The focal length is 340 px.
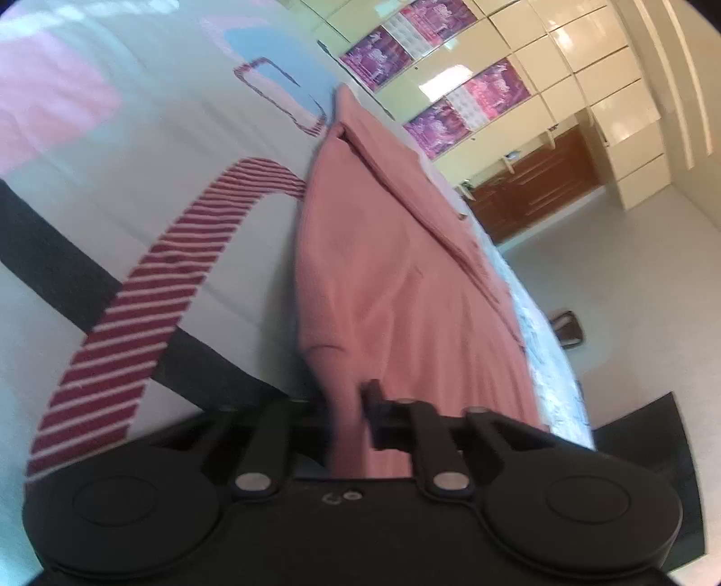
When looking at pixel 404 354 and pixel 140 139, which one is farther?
pixel 404 354

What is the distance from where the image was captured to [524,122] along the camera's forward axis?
2.210 meters

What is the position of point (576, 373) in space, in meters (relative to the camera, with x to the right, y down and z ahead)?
(1.821, 0.548, 2.309)

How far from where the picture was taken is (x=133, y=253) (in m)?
0.089

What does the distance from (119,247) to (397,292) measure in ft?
0.532

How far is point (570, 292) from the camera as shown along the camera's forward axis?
2.740 metres

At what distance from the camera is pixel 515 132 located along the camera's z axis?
7.515 feet

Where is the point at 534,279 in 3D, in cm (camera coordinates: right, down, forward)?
(184.9, -28.4, 312.5)

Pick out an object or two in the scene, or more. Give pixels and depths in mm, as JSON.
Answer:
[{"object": "patterned bedsheet", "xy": [135, 148], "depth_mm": 101}]

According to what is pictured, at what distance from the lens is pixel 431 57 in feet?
6.334

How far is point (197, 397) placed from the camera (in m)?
0.093

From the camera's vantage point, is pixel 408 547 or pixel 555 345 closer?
pixel 408 547

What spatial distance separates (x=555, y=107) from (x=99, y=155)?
308.6 centimetres

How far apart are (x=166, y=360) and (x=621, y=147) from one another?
3.641 m

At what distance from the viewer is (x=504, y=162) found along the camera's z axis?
272.8 centimetres

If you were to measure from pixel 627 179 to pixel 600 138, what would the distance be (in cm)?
57.6

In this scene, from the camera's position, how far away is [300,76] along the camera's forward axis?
0.287 meters

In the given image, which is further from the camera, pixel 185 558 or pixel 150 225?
pixel 150 225
